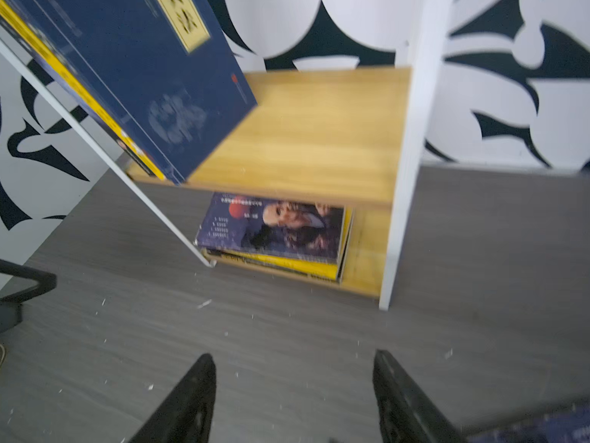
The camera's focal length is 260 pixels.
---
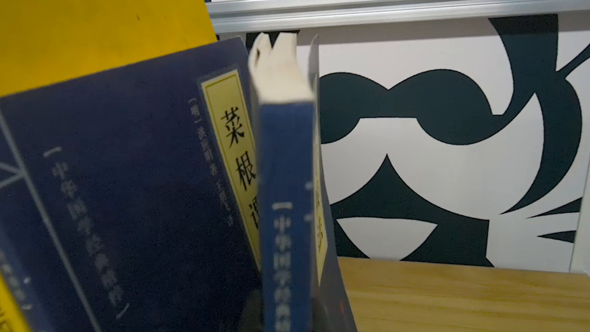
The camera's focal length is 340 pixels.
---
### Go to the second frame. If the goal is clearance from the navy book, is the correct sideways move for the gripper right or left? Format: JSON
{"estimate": "right"}

